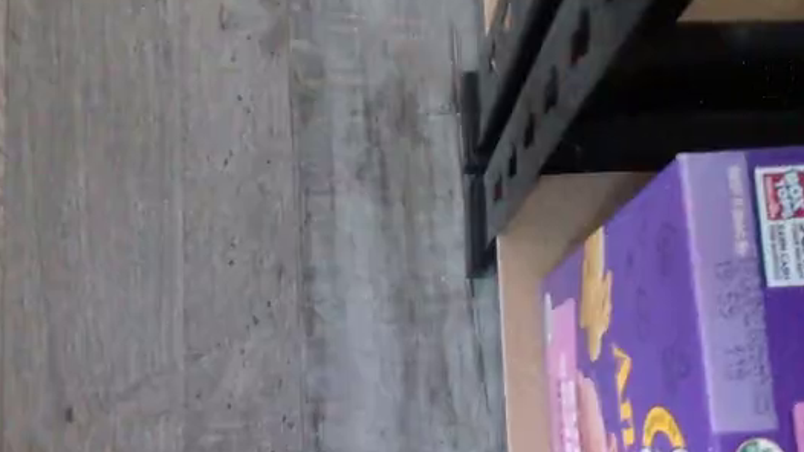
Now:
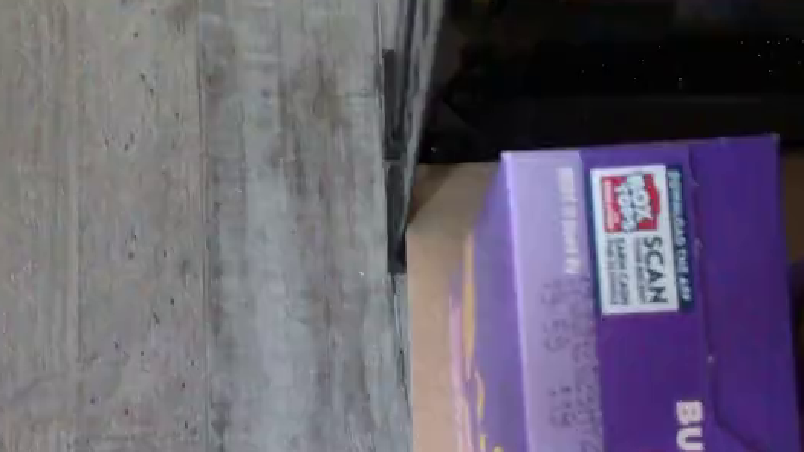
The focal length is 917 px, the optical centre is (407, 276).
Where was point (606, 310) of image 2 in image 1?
[770, 284]
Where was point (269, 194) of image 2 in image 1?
[357, 205]
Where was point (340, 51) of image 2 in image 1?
[420, 73]
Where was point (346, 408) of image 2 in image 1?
[430, 403]
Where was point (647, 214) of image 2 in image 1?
[802, 204]
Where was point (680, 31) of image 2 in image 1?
[761, 54]
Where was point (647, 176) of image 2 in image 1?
[800, 173]
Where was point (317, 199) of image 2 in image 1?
[400, 210]
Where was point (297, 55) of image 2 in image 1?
[380, 77]
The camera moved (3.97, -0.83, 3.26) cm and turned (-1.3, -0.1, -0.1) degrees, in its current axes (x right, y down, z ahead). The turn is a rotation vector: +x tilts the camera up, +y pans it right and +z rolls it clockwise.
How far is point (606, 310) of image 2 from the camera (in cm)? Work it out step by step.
In image 1: (770, 284)
Lens distortion: small
With the camera's turn undone = (770, 284) rotated by (1.3, 0.1, 0.1) degrees = (772, 264)
Disparity in x = 772 - 606 = 166 px
Pixels from centre = 772 - 407 = 365 px
Depth = (focal length × move right - pixels from centre × move ahead) / disparity = (917 × 3.97 - 365 × 3.26) / 166 = (3640.49 - 1189.9) / 166 = 2450.59 / 166 = 14.8 cm
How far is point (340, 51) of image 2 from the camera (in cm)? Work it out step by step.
In image 1: (420, 73)
Lens distortion: small
With the camera's turn undone = (420, 73) rotated by (1.3, 0.1, 0.1) degrees = (422, 51)
Disparity in x = 422 - 340 = 82 px
Pixels from centre = 422 - 407 = 15 px
Depth = (focal length × move right - pixels from centre × move ahead) / disparity = (917 × 3.97 - 15 × 3.26) / 82 = (3640.49 - 48.9) / 82 = 3591.59 / 82 = 43.8 cm
